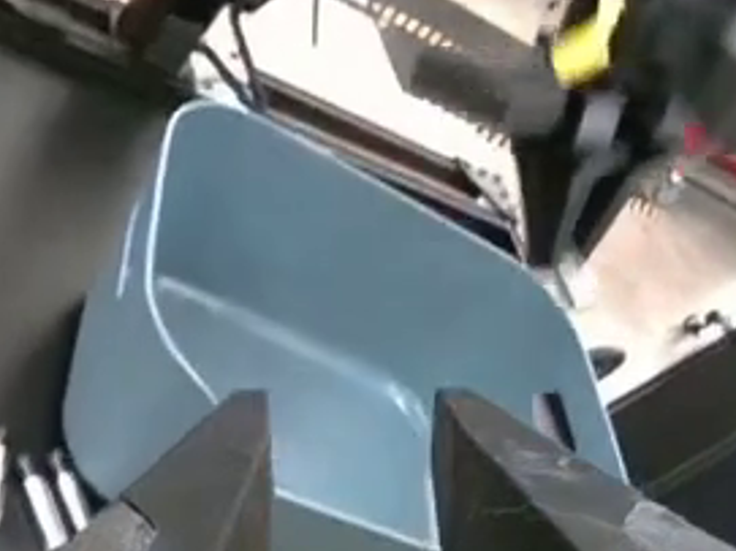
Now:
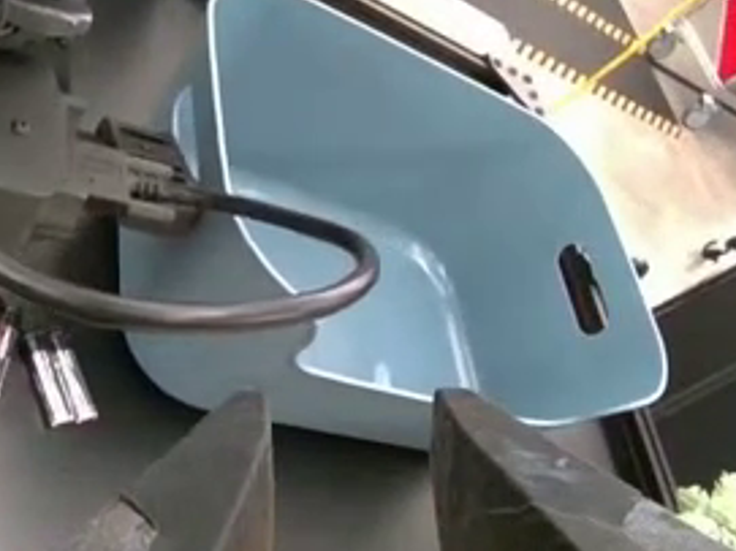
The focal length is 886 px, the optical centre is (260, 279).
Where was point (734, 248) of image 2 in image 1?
[714, 321]
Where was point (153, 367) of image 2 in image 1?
hidden
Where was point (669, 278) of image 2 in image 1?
[651, 355]
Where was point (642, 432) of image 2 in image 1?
hidden
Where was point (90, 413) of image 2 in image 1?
hidden
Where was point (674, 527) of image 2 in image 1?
on the gripper
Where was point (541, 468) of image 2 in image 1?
on the gripper
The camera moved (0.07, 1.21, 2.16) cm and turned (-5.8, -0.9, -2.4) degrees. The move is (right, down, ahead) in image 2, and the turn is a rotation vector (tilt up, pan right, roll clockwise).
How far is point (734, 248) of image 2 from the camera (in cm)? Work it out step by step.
Match in image 1: (714, 321)
Lens distortion: small
Corrected for the turn = (714, 321) rotated by (5.8, 0.9, 2.4) degrees = (731, 251)
Parallax in x = 731 - 734 = -3 px, too small to triangulate
Depth ≈ 340.6 cm
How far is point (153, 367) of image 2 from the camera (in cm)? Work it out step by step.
Match in image 1: hidden, so can't triangulate
Depth ≈ 39.2 cm
